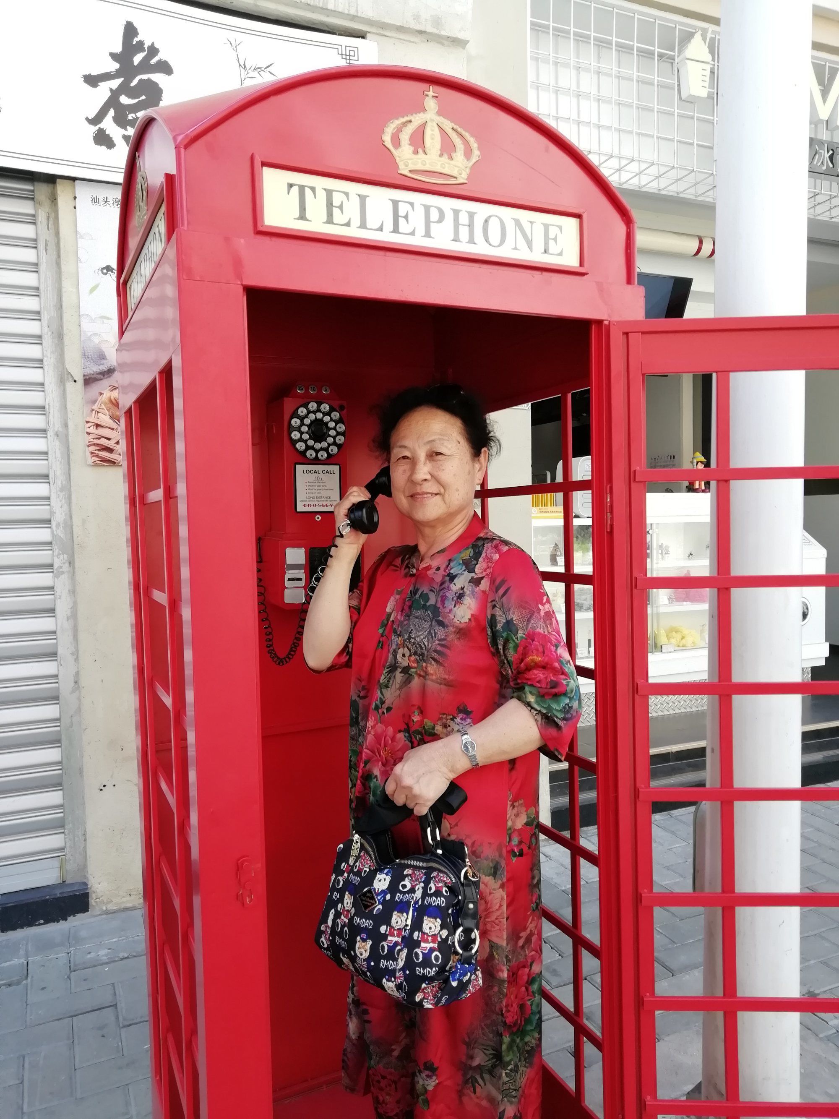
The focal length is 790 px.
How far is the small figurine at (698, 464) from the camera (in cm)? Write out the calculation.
Edge pixels: (699, 452), (697, 492)
Physical size ≈ 35.5 cm
Size in pixels = √((699 − 697)² + (492 − 452)²) = 40 px
Depth = focal length × physical size ÷ size in pixels = 790 × 35.5 ÷ 40 = 701.1 cm
